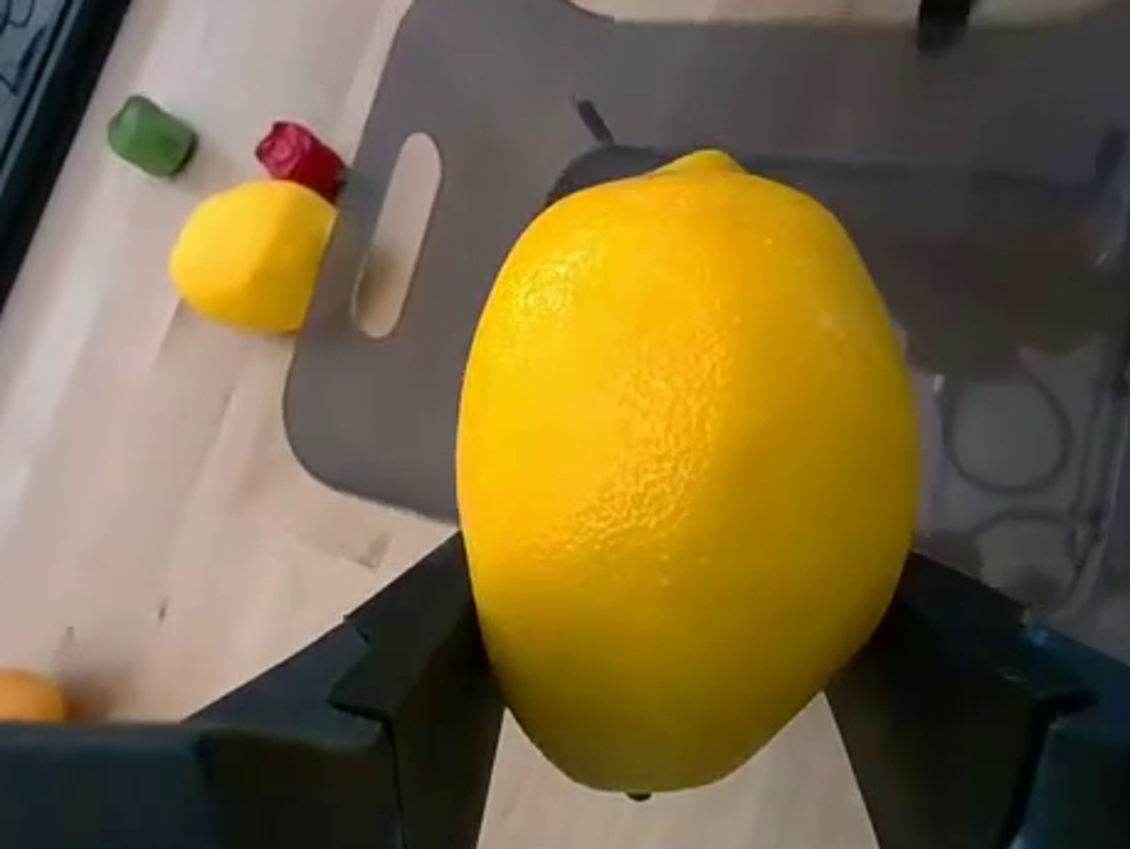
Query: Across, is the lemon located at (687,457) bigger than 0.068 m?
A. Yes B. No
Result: B.
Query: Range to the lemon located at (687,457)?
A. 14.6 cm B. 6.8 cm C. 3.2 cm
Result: B.
